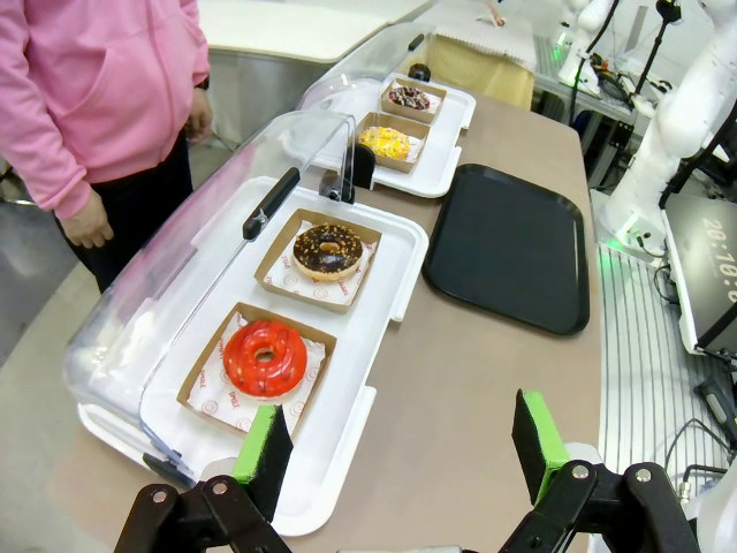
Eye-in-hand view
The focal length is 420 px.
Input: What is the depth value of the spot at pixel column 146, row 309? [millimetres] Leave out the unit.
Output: 299
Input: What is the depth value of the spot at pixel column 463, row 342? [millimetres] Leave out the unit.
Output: 525
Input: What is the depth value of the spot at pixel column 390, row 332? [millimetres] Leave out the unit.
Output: 522
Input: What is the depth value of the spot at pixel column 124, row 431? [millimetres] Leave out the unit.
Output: 369
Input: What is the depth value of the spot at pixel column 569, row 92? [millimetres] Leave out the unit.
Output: 1578
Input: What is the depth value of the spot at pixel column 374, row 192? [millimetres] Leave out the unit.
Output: 692
